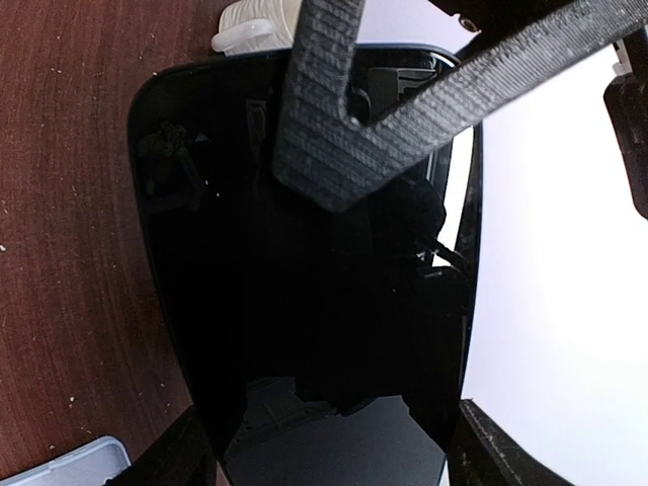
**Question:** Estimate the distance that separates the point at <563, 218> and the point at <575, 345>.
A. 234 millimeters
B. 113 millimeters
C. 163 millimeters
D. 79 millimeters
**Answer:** A

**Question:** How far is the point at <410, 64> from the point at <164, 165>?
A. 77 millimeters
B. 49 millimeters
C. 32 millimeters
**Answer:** B

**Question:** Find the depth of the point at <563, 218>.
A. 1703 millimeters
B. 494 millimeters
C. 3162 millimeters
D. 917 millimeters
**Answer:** B

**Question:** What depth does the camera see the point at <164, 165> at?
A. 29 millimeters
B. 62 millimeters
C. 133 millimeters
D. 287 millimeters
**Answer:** B

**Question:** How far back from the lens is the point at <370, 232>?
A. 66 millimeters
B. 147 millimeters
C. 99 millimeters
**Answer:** A

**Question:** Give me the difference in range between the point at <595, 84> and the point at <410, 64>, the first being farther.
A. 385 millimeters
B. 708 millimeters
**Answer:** A

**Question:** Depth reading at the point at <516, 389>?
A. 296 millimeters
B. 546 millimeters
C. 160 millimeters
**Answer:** B

